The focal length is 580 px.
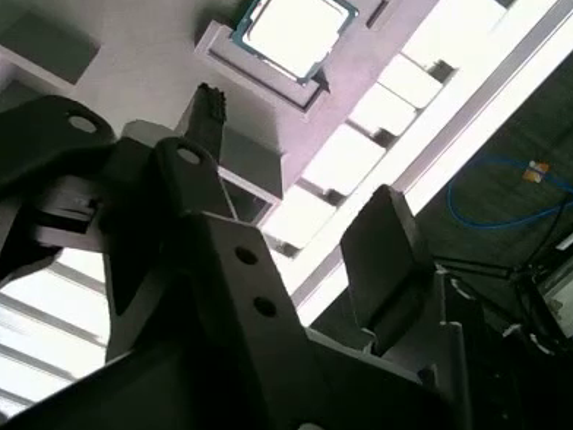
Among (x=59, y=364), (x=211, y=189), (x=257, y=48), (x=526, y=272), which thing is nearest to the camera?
(x=211, y=189)

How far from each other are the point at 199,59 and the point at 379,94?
0.083 meters

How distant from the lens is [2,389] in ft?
1.215

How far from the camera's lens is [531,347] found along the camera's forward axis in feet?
0.378

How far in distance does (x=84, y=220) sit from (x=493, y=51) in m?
0.212

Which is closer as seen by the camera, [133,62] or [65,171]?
[65,171]

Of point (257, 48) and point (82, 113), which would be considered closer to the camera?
point (82, 113)

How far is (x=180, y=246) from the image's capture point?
0.096 m

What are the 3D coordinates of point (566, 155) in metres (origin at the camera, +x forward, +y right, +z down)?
(1.281, 0.604, -0.129)

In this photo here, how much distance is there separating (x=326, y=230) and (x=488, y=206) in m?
1.135

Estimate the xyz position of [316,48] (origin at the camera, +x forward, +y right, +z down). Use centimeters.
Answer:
(23.3, 1.2, -6.7)

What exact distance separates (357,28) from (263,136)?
6.4 cm

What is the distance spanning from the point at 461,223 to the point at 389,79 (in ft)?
3.835

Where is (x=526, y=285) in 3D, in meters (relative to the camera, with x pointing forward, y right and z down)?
(1.262, 0.509, 0.150)

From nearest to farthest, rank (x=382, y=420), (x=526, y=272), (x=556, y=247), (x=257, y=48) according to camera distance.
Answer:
(x=382, y=420), (x=257, y=48), (x=556, y=247), (x=526, y=272)

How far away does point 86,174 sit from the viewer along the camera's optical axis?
0.106 metres

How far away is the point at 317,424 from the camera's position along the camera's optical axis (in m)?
0.071

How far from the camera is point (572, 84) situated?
1186 millimetres

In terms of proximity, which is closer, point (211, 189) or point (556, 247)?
point (211, 189)

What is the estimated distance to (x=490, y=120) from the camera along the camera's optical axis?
10.91 inches

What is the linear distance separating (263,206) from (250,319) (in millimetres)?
165

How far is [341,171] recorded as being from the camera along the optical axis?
0.290 metres

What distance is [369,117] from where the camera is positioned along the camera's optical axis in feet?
0.897
